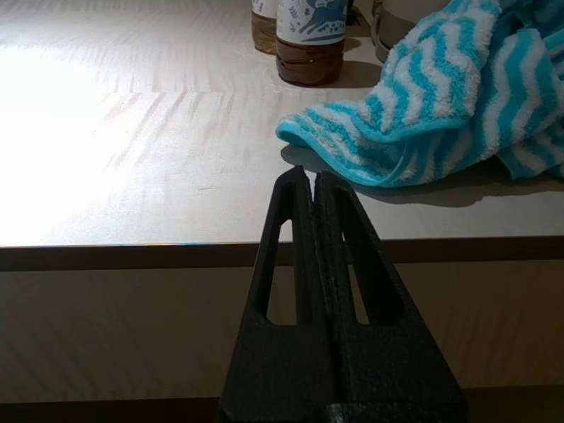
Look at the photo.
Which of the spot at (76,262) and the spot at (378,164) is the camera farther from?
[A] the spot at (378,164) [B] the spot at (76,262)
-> A
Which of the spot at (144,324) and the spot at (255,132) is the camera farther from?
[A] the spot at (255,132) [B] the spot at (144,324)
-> A
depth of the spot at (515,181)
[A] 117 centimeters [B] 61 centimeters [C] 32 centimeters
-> C
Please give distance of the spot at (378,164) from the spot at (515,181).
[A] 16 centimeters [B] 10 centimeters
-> B
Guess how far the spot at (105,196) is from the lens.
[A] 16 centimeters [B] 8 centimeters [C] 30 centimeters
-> C
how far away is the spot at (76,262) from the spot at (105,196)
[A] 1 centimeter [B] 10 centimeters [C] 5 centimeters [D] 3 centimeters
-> C
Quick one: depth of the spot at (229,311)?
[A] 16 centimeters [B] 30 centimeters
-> B
